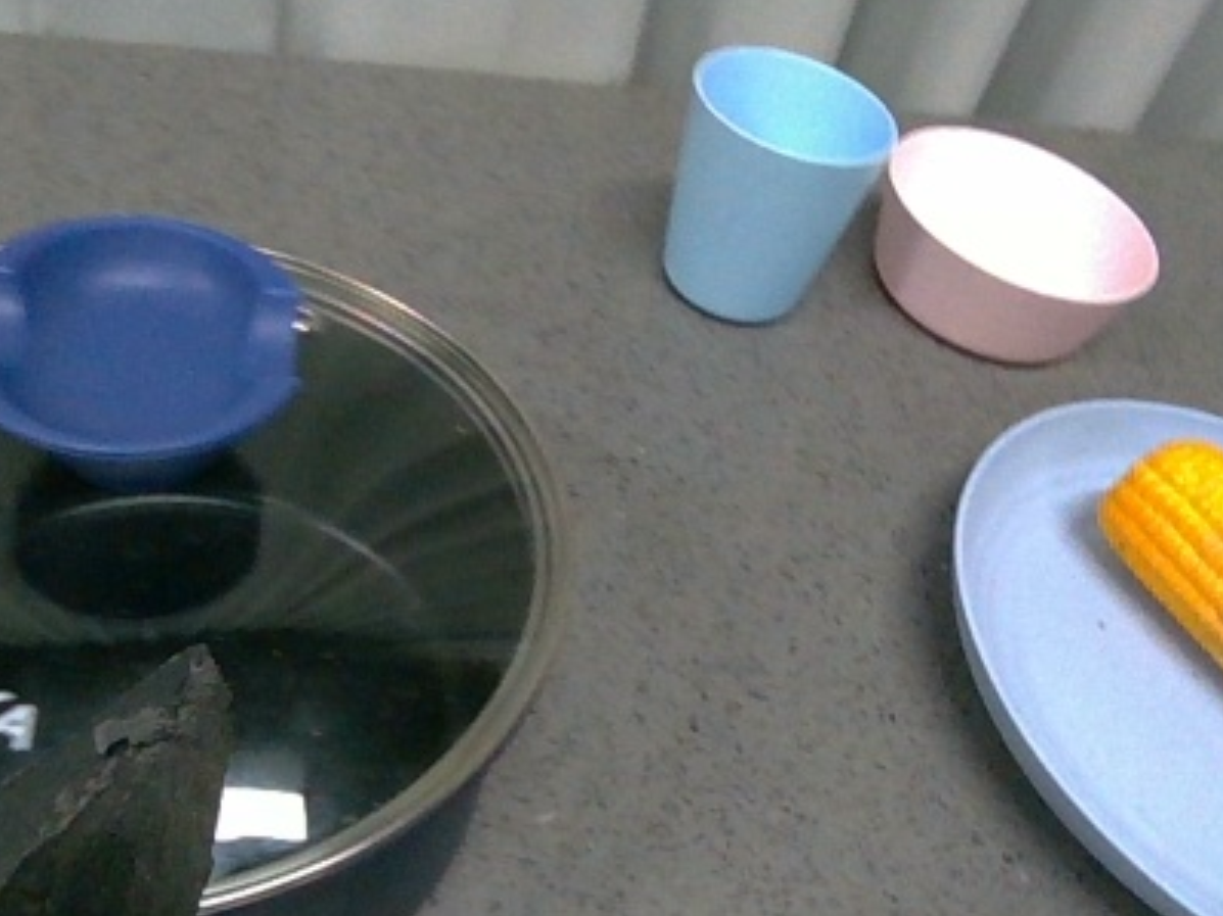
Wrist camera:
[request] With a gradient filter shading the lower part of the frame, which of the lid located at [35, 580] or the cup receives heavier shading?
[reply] the lid
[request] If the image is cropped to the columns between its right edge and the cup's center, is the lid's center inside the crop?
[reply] no
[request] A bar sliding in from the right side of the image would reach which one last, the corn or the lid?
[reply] the lid
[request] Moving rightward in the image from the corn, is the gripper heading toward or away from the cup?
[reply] away from
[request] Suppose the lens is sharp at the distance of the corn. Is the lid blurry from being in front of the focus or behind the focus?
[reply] in front of the focus
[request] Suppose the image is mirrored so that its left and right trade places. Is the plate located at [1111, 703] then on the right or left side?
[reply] left
